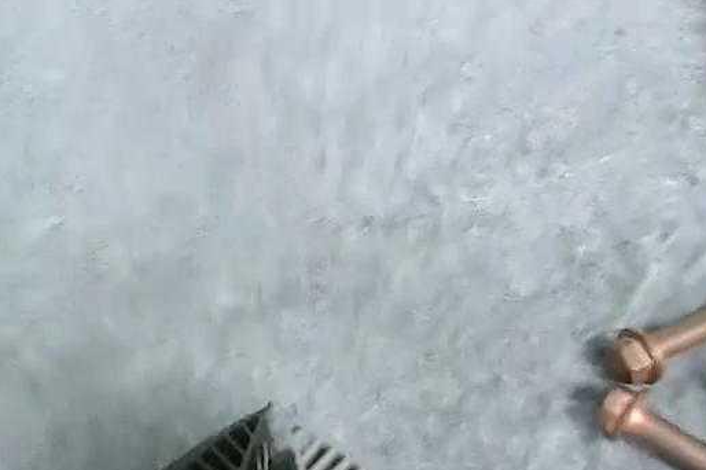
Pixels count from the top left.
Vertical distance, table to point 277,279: 0mm.
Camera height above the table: 210mm.
